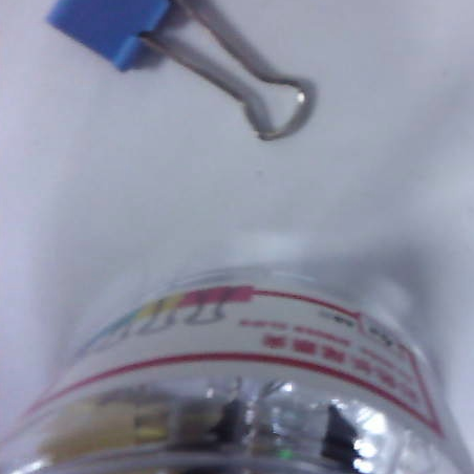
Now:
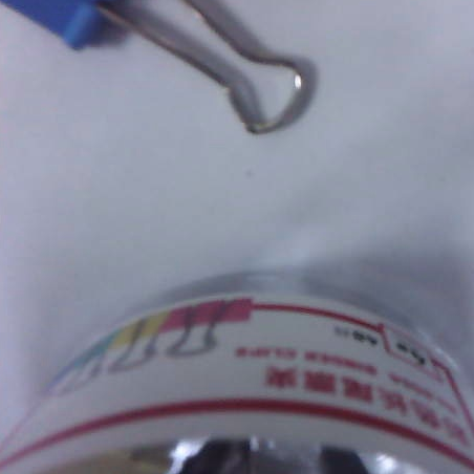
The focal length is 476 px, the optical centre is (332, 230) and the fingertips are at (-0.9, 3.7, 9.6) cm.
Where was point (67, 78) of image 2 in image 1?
[113, 95]
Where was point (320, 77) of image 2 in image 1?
[320, 94]
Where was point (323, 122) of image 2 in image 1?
[321, 131]
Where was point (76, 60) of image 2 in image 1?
[121, 80]
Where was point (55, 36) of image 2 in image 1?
[106, 61]
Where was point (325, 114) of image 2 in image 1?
[323, 125]
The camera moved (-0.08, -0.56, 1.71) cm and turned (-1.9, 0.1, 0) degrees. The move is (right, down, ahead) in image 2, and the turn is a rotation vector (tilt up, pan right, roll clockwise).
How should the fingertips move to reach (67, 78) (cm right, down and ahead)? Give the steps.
In image 1: (113, 95)
Lens distortion: small
Corrected for the turn = (113, 95) rotated by (1.9, -0.1, 0) degrees = (110, 78)
Parallax in x = 110 - 67 = 43 px
Pixels from centre = 110 - 332 = -222 px
Depth = (focal length * move right - pixels from centre * move ahead) / parallax = (476 * (-0.08) - (-222) * 1.71) / 43 = (-38.08 - (-379.62)) / 43 = 341.54 / 43 = 7.9 cm
Right of the camera = (x - centre x) * depth / focal length = (67 - 332) * 7.9 / 476 = -4.4 cm
Down from the camera = (y - centre y) * depth / focal length = (78 - 230) * 7.9 / 476 = -2.5 cm
Offset = (right, down, depth) - fingertips = (-4.4, -2.5, 7.9) - (-0.9, 3.7, 9.6) = (-3.5, -6.2, -1.7) cm
Between the fingers? no
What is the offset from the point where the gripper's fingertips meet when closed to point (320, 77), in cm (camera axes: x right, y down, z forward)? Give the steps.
In image 1: (320, 94)
Lens distortion: small
Corrected for the turn = (320, 94) rotated by (1.9, -0.1, 0) degrees = (319, 77)
Parallax in x = 319 - 320 = -1 px, too small to triangulate
Estimated depth ~ 8.3 cm
Right of the camera = (x - centre x) * depth / focal length = (320 - 332) * 8.3 / 476 = -0.2 cm
Down from the camera = (y - centre y) * depth / focal length = (77 - 230) * 8.3 / 476 = -2.7 cm
Offset = (right, down, depth) - fingertips = (-0.2, -2.7, 8.3) - (-0.9, 3.7, 9.6) = (0.7, -6.4, -1.3) cm
Between the fingers? no
